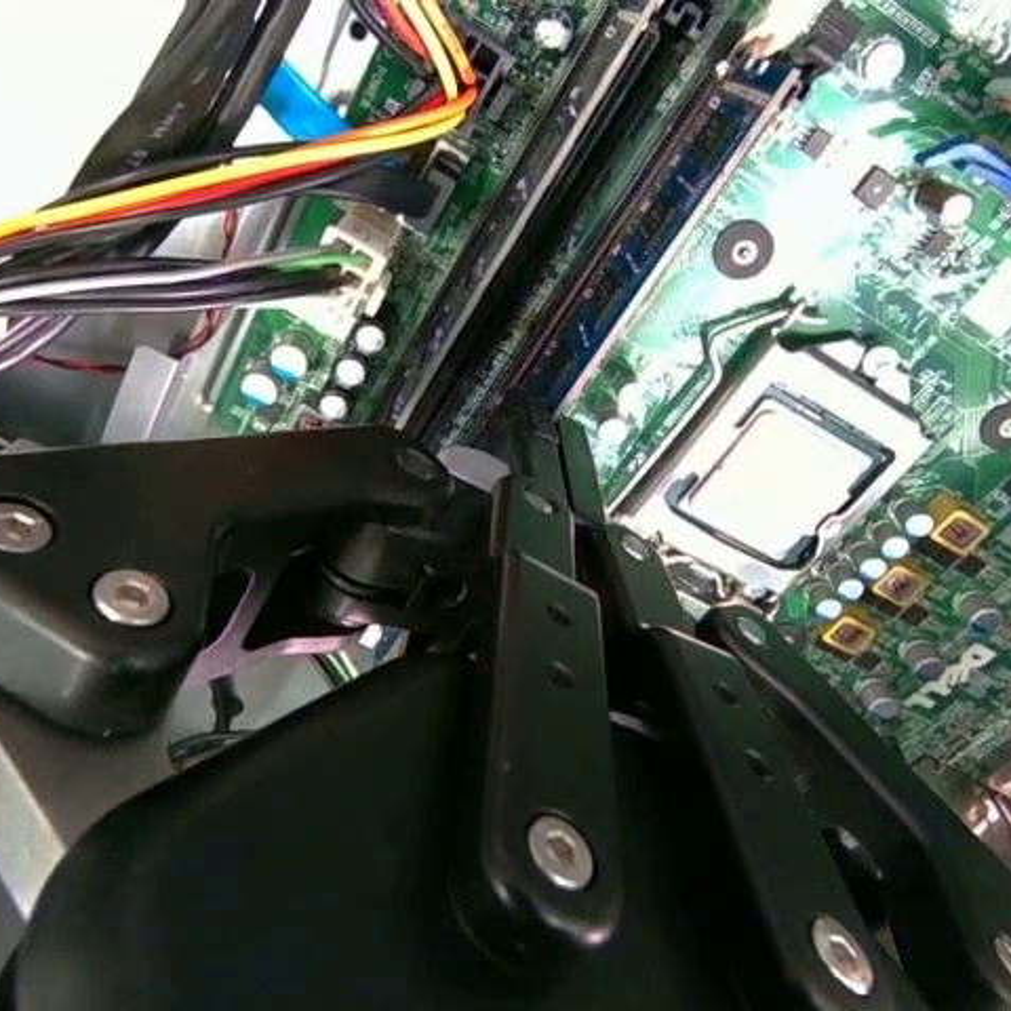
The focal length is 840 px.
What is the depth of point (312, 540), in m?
0.106
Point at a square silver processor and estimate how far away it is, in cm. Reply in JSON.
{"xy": [784, 458], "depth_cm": 18.7}
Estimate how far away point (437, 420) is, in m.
0.189
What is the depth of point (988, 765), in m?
0.241
